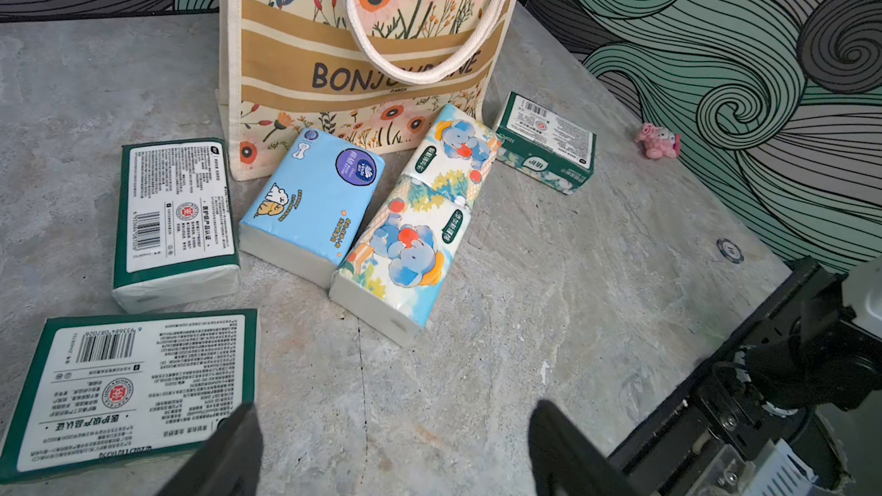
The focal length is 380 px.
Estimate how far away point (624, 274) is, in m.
0.50
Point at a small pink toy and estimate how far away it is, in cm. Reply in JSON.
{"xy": [660, 139], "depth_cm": 65.8}
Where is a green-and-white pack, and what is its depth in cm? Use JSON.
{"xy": [133, 382], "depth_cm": 25.4}
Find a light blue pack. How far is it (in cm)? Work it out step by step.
Pixel: (301, 220)
Opposite edges: (280, 267), (339, 138)
Span in the image = √((339 - 280)² + (267 - 138)²) = 142 px
Physical span ≈ 13.9 cm
Distance from the camera = focal length × physical span / span in the image = 380 × 13.9 / 142 = 37.2 cm
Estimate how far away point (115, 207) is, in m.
0.38
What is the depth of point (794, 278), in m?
0.59
